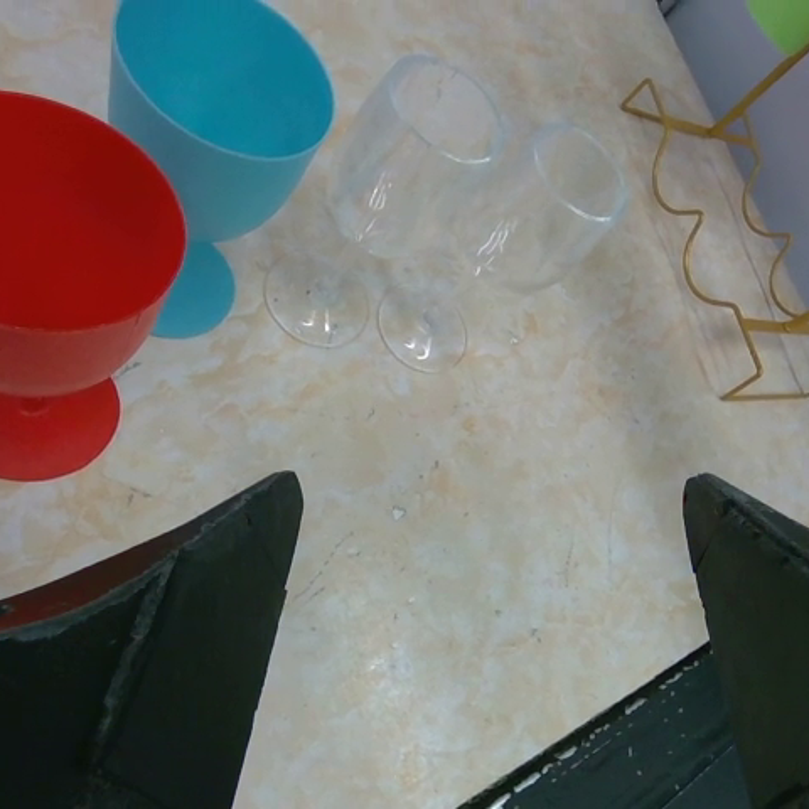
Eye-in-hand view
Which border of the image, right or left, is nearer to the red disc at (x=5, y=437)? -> left
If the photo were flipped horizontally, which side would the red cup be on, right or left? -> right
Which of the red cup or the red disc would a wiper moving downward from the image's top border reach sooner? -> the red cup
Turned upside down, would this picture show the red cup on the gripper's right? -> yes
